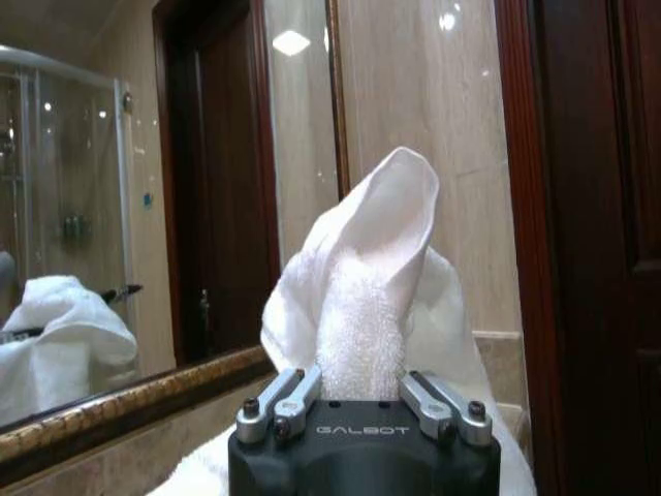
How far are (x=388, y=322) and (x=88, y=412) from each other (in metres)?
0.393

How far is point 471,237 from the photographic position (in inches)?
30.79

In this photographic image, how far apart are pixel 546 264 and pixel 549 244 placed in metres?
0.032

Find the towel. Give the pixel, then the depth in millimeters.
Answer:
(370, 300), 194 millimeters

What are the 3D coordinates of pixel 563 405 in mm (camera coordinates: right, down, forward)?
(449, 229, 667)

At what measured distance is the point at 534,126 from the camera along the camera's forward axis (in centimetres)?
68.2

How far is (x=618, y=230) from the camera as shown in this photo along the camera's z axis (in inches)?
27.35

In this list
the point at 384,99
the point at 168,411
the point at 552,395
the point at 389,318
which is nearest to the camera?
the point at 389,318

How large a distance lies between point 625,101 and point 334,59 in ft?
2.061

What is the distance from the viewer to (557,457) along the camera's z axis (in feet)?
2.192

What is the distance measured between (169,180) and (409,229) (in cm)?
152.7

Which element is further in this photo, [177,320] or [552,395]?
[177,320]

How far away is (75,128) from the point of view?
1712mm

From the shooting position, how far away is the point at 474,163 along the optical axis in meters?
0.777

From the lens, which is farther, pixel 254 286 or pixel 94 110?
pixel 94 110

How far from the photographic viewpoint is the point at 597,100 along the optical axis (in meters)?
0.710

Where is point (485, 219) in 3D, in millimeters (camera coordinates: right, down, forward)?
(338, -54, 763)

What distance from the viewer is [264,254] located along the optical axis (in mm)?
1295
